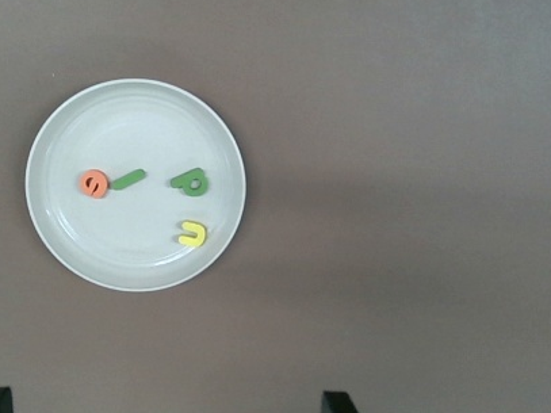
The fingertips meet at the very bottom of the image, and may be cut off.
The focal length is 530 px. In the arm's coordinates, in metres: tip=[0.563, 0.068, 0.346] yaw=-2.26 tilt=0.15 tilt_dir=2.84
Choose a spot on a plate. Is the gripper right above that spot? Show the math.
Plate: at (61, 243)
Where the gripper would land: (170, 186)
Gap right in the picture ≈ -0.105 m
Gap up in the picture ≈ -0.052 m
Picture right, in the arm's axes = (cos(yaw), sin(yaw)) = (cos(-2.26), sin(-2.26)) = (-0.636, -0.772)
Picture up, in the arm's axes = (-sin(yaw), cos(yaw)) = (0.772, -0.636)
Move = gap right × picture right + gap up × picture up = -0.105 × (-0.636, -0.772) + (-0.052) × (0.772, -0.636) = (0.027, 0.114) m
Goal = tip + move = (0.563, 0.068) + (0.027, 0.114) = (0.590, 0.182) m
Length of the move = √(0.027² + 0.114²) = 0.117 m
Lined up (within 0.02 m)? 0.117 ≥ 0.02, so no
